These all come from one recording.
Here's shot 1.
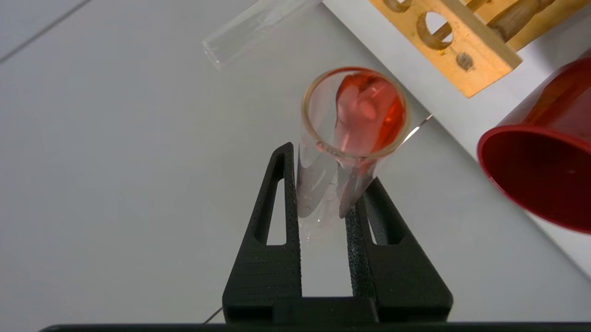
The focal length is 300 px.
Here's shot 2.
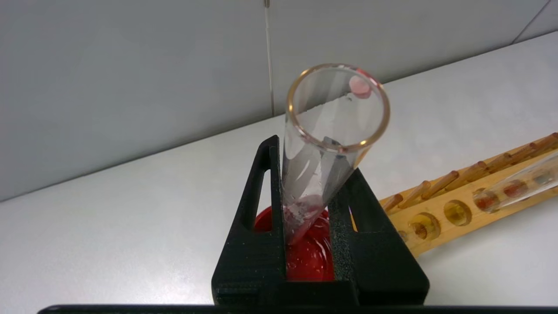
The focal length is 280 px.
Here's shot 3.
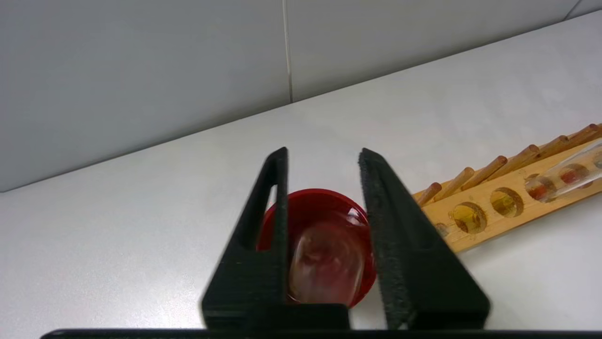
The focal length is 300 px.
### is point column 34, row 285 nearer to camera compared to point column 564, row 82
yes

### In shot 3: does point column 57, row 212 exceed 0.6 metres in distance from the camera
no

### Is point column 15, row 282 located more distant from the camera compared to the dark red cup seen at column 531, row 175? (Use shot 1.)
yes

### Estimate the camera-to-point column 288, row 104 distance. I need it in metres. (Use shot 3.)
roughly 0.373 metres

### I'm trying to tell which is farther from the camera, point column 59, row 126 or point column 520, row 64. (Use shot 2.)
point column 520, row 64

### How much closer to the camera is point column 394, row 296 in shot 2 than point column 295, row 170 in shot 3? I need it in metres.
0.258 metres

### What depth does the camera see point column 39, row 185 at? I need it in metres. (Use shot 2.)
roughly 0.344 metres

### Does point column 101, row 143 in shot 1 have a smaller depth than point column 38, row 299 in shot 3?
no

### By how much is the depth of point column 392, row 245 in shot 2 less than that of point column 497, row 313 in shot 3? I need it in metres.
0.180 metres

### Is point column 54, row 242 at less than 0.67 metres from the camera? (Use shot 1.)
yes

